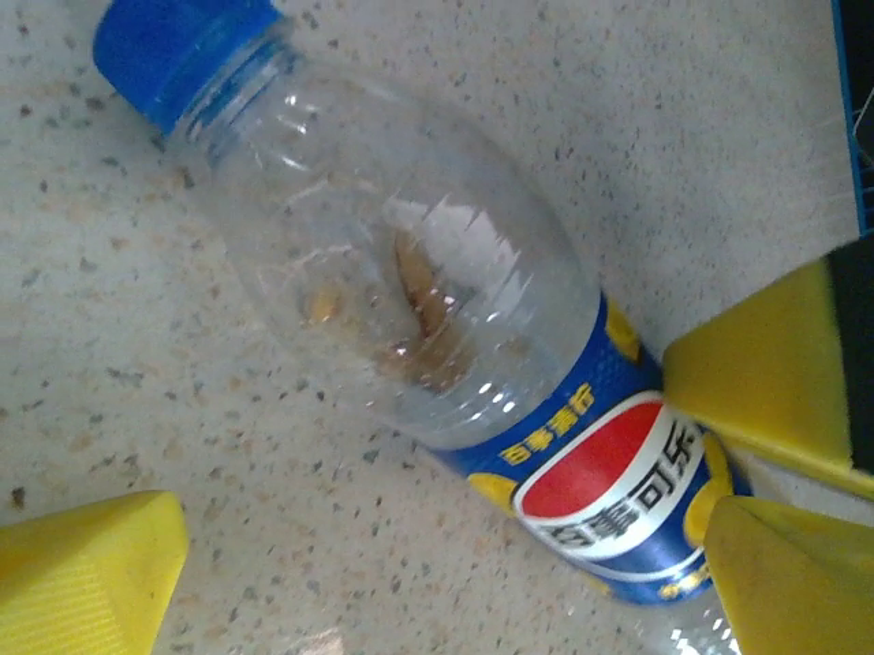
What's the vertical misalignment between the gripper heading and the blue cap, seen in the wrist cam, in centimetres? No need to be exact. Digits only. Positive means up.

+7

Where is the blue cap left-right relative to the gripper fingers, and how far, in centimetres? No need to be exact. Digits only. Positive means right.

-5

How far forward must the end effector still travel before its fingertips draw level with the blue cap, in centimetres? No need to be exact. Digits only.

4

